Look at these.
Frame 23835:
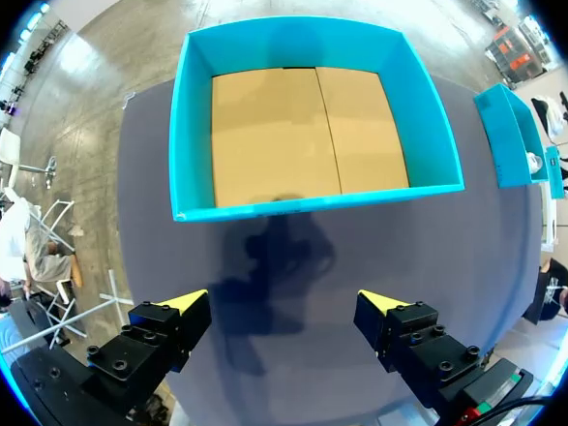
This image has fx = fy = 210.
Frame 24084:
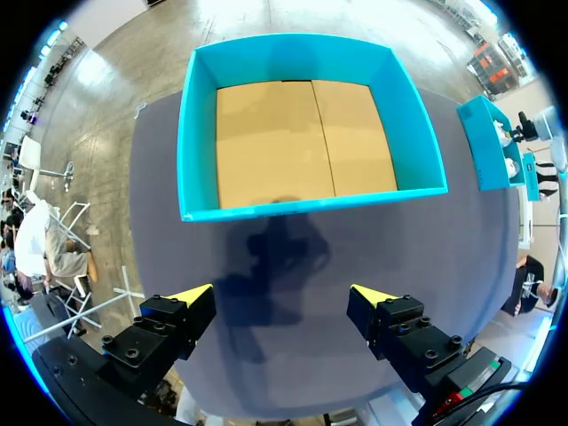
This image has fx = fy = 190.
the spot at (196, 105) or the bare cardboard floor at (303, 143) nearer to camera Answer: Comparing how far the spot at (196, 105) and the bare cardboard floor at (303, 143) are from the camera, the nearer is the spot at (196, 105).
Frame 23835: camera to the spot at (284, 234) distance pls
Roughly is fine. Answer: In camera coordinates, the spot at (284, 234) has a depth of 34 cm.
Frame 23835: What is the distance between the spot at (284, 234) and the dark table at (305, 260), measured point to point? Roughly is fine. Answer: Taking depth into account, the spot at (284, 234) and the dark table at (305, 260) are 6 cm apart.
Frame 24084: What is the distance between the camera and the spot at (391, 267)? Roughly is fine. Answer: The distance between the camera and the spot at (391, 267) comes out to 34 cm.
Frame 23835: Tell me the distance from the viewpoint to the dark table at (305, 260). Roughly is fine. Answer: The dark table at (305, 260) lies at roughly 34 cm from the camera.
